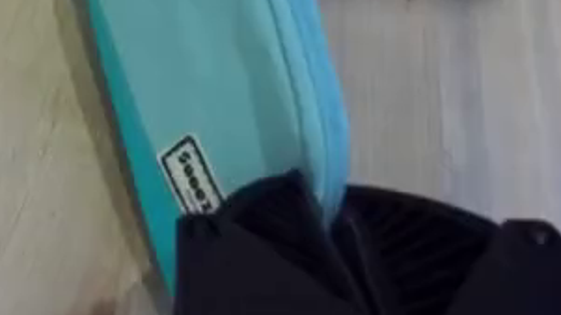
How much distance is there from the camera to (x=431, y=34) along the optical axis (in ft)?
1.188

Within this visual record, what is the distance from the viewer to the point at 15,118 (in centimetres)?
26.6

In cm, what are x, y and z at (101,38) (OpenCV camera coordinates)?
(-6.7, -4.5, 24.8)

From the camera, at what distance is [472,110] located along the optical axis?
13.77 inches

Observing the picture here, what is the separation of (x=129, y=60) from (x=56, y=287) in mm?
90

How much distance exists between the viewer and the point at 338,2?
351 millimetres

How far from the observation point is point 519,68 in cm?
37.2

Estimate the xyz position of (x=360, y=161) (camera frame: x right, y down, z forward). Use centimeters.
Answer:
(3.5, 0.1, 31.6)

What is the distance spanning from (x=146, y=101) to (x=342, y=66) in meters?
0.134

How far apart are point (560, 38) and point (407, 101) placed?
0.109 meters

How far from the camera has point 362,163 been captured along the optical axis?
316mm

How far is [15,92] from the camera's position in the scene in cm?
27.0

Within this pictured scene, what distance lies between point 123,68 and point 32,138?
0.199 ft

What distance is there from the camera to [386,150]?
323 millimetres

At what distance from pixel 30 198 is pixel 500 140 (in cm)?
22.2

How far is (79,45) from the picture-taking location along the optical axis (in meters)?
0.289

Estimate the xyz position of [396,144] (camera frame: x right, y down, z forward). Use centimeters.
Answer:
(5.2, -0.6, 32.6)
